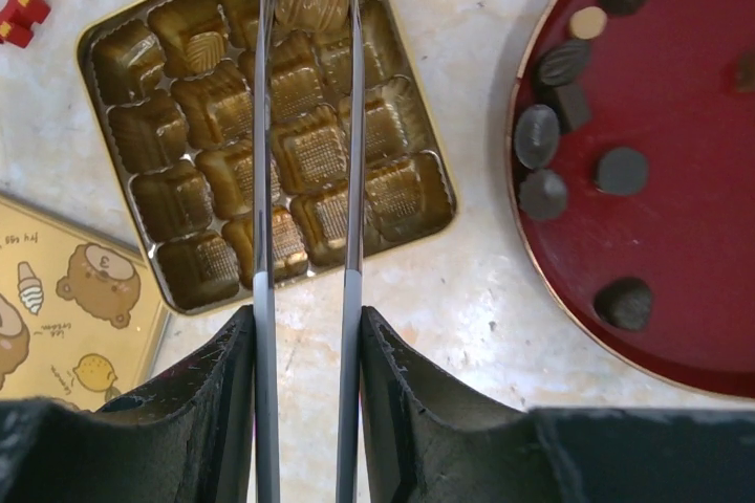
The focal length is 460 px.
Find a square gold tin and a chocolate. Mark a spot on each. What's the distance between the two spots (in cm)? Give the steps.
Square gold tin: pixel (167, 84), depth ≈ 27.8 cm
Chocolate: pixel (624, 167), depth ≈ 26.4 cm
Gap in the image plane ≈ 27.9 cm
Depth gap = 27.8 - 26.4 = 1.4 cm
Distance = sqrt(gap in the image plane^2 + depth gap^2) = sqrt(27.9^2 + 1.4^2) = 27.9 cm
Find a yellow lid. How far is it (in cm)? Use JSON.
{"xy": [43, 311], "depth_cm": 32.9}
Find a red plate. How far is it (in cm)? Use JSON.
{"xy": [680, 236], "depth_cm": 27.8}
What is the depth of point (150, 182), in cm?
27.7
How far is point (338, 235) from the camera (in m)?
0.292
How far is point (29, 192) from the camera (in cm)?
33.5
